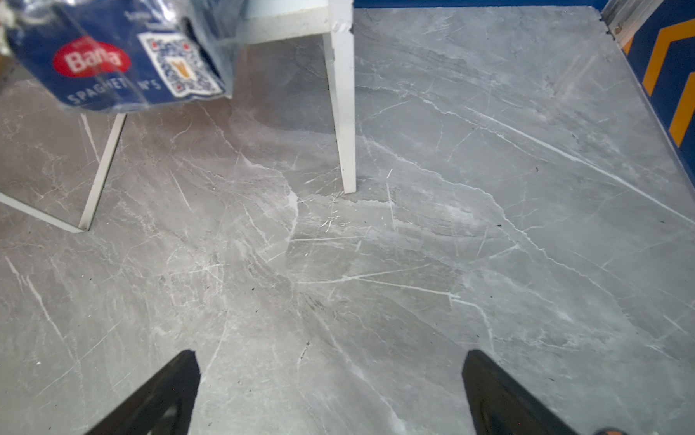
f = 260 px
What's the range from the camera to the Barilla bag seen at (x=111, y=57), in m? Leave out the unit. 0.082
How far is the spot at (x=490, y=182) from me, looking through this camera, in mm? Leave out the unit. 274
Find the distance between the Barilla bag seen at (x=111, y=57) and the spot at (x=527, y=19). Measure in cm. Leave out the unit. 50.2
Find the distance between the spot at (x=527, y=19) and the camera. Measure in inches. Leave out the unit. 15.2
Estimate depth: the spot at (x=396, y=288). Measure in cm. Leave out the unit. 23.2
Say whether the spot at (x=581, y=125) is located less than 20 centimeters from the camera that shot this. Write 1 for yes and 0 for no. 0
